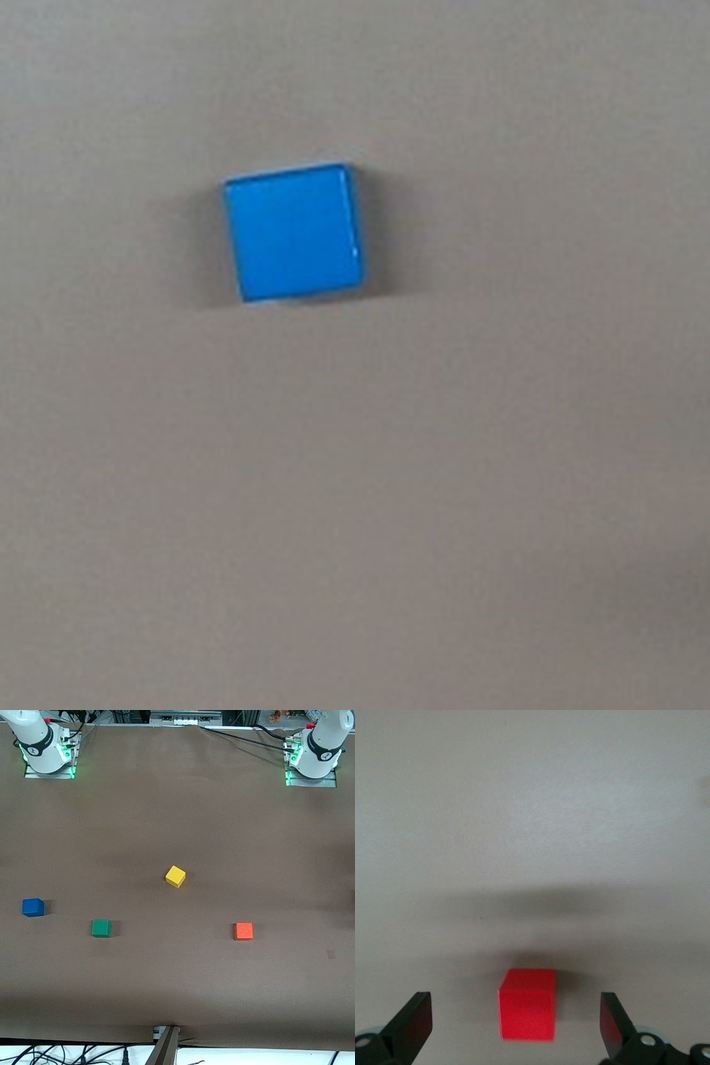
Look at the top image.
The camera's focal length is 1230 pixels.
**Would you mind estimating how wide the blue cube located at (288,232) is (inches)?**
2.1 inches

